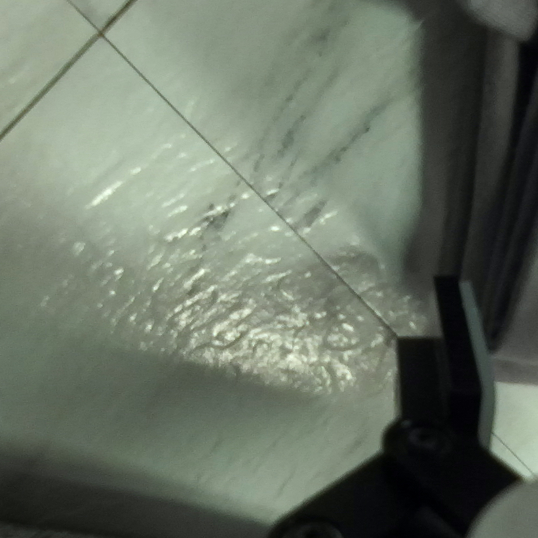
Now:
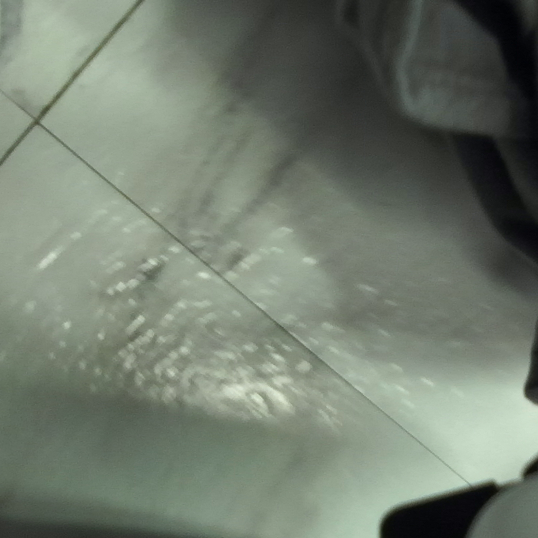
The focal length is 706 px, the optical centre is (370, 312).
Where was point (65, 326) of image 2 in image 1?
[117, 273]
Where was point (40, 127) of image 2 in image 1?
[104, 40]
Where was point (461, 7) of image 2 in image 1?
moved
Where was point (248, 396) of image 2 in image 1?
[312, 368]
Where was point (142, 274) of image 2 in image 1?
[207, 222]
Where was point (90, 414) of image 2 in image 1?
[135, 373]
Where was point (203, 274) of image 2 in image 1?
[275, 228]
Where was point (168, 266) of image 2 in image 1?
[236, 215]
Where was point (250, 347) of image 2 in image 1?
[319, 314]
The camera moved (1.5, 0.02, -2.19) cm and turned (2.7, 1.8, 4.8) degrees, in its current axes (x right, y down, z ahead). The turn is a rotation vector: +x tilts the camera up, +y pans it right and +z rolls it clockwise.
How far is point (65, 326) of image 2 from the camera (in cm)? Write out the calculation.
Match in image 1: (117, 273)
Lens distortion: small
Corrected for the turn = (117, 273) rotated by (-2.7, -1.8, -4.8) degrees = (91, 328)
Disparity in x = 91 - 65 = 26 px
Pixels from centre = 91 - 370 = -279 px
Depth = (focal length × move right - pixels from centre × move ahead) / disparity = (706 × 1.5 - (-279) × (-2.19)) / 26 = (1059 - 611.01) / 26 = 447.99 / 26 = 17.2 cm
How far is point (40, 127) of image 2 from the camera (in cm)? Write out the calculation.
Match in image 1: (104, 40)
Lens distortion: small
Corrected for the turn = (104, 40) rotated by (-2.7, -1.8, -4.8) degrees = (62, 98)
Disparity in y = 98 - 127 = -29 px
Pixels from centre = 98 - 312 = -214 px
Depth = (focal length × move down - pixels from centre × move ahead) / disparity = (706 × 0.02 - (-214) × (-2.19)) / (-29) = (14.12 - 468.66) / (-29) = -454.54 / (-29) = 15.7 cm
